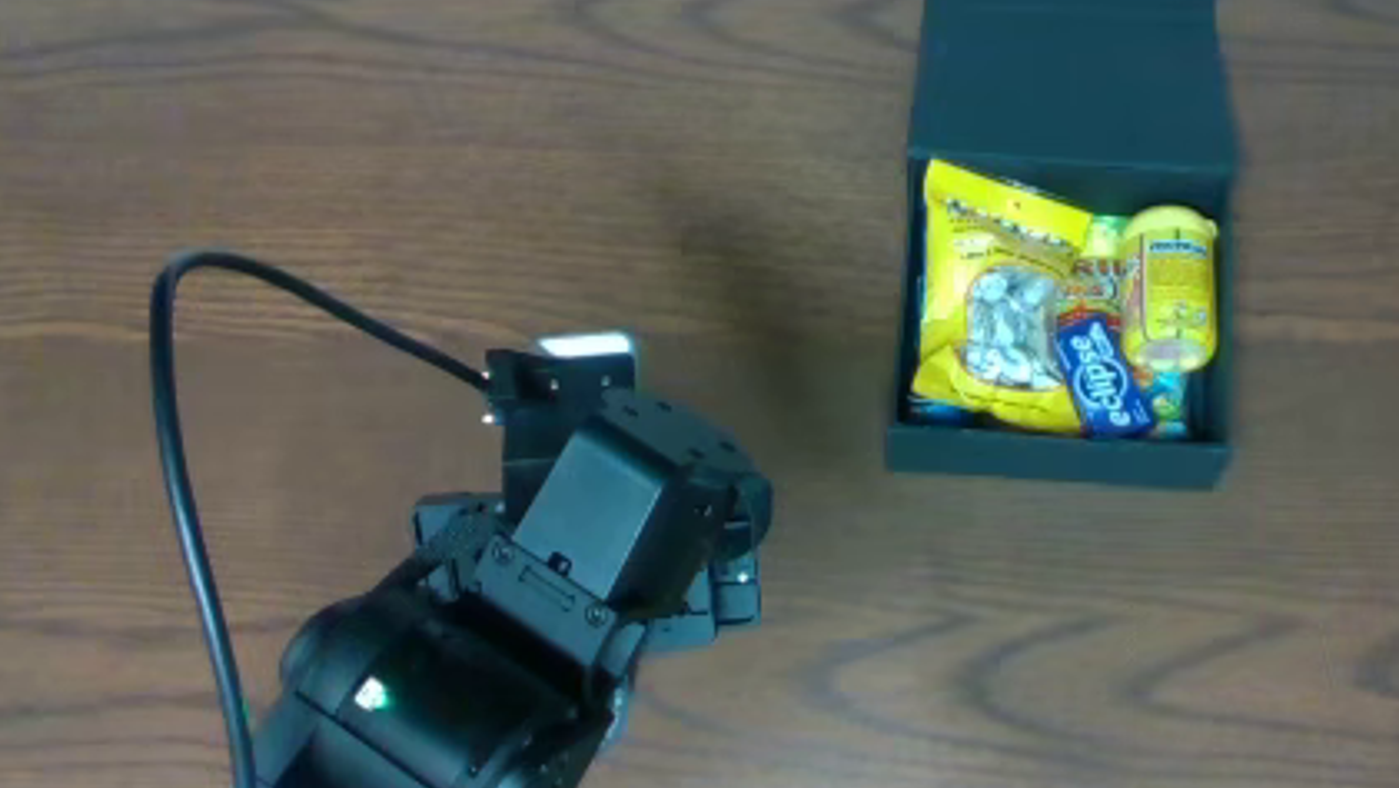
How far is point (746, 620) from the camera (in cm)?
64.0
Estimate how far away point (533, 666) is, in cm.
48.5
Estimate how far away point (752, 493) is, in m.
0.631
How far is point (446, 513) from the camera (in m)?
0.619
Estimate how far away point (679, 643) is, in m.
0.619
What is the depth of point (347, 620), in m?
0.446
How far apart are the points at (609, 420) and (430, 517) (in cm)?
17.2
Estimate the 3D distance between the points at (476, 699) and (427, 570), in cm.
20.1
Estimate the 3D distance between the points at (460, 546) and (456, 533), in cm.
0.6
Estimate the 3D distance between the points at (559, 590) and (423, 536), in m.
0.165
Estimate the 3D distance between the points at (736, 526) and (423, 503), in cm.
12.7
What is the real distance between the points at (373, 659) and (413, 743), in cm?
2.8
